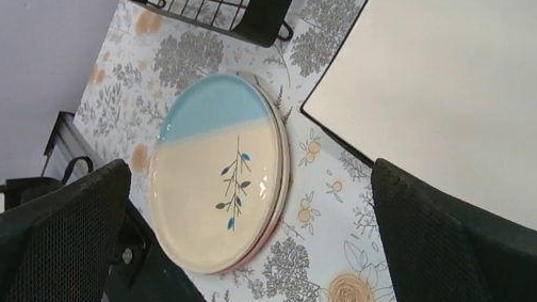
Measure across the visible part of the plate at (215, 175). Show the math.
Actual span: about 20.2 cm
Opposite edges: (193, 270), (238, 76)
Span in pixels = sqrt((238 - 193)^2 + (270 - 76)^2) = 199 px
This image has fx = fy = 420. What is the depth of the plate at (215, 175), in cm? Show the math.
Depth = focal length * actual span / span in pixels = 420 * 20.2 / 199 = 42.6 cm
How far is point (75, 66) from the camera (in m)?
0.786
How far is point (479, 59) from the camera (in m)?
0.258
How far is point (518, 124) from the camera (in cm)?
23.5
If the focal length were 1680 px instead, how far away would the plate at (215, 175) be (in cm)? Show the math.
Depth = focal length * actual span / span in pixels = 1680 * 20.2 / 199 = 170.5 cm
